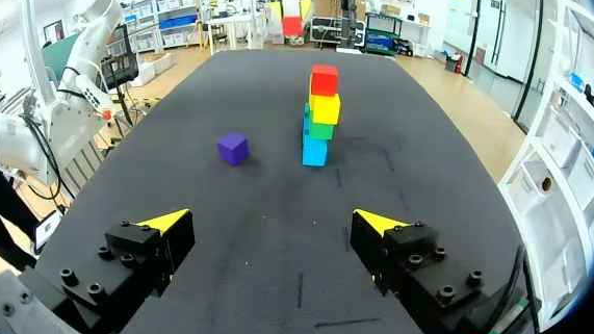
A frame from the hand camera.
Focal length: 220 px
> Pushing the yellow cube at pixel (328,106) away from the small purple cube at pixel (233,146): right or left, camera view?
Right
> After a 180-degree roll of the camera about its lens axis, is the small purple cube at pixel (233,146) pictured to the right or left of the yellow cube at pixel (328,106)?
Right
